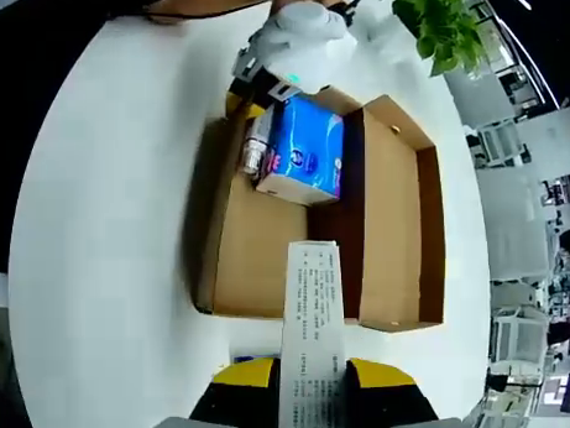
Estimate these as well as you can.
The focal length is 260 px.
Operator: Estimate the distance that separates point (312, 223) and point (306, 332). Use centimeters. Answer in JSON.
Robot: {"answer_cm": 26.0}
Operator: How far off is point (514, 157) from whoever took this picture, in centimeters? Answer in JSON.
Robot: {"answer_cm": 204.9}
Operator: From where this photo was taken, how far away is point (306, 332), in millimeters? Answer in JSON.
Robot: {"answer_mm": 105}
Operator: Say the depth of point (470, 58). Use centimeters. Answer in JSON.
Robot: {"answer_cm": 46.5}
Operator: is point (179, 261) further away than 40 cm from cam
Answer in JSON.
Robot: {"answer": false}
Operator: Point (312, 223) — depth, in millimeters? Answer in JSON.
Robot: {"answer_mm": 360}
